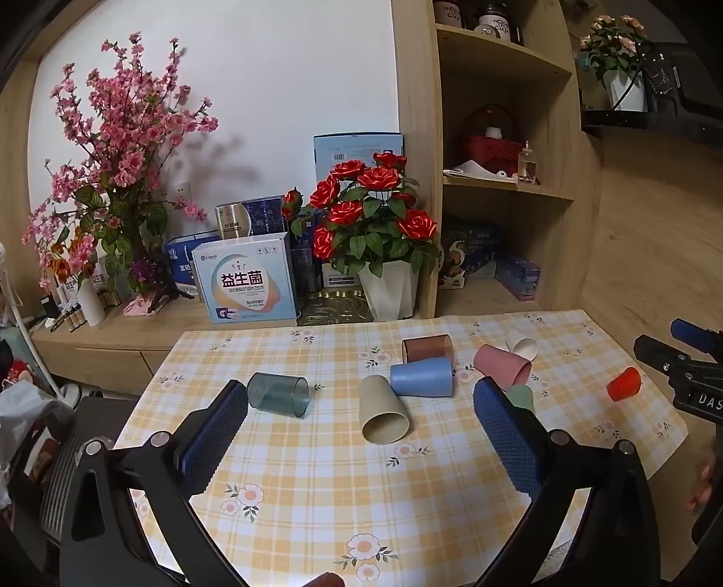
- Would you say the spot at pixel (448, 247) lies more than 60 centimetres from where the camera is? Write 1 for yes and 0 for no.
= 1
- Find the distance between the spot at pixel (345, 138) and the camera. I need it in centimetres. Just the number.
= 74.0
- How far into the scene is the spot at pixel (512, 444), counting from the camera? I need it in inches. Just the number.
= 2.9
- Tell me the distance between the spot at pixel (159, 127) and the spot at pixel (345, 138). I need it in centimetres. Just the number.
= 58.4
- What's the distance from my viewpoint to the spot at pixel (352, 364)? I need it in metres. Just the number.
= 0.568
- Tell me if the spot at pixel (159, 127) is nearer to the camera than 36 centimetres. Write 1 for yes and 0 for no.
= 0
